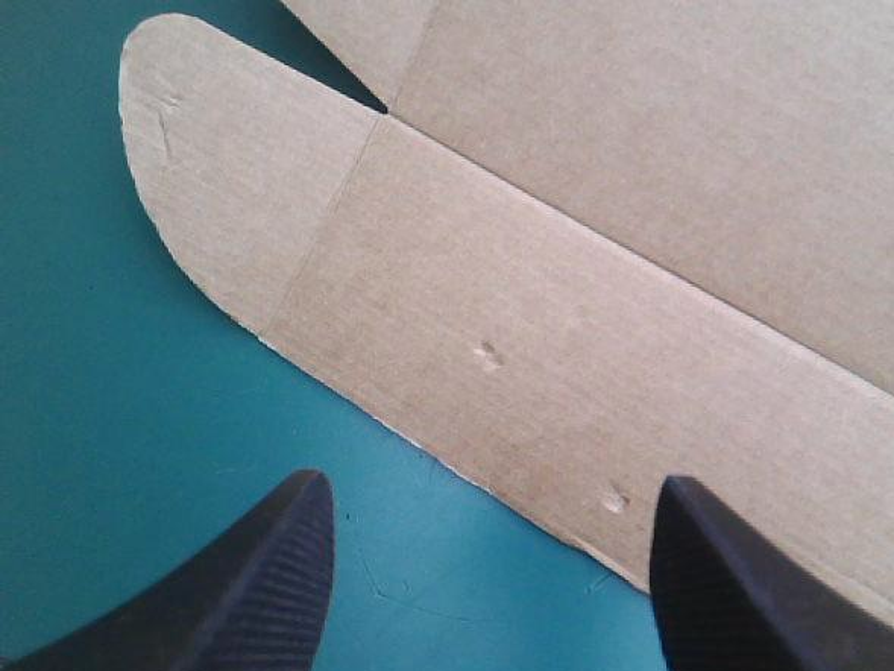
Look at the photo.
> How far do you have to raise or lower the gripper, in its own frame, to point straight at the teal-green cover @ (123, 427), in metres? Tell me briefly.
Move 0.065 metres down.
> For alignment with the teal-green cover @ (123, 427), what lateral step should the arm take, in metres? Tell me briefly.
It's 0.141 metres to the left.
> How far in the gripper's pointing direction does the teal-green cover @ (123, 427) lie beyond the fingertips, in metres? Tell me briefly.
Looks like 0.155 metres.
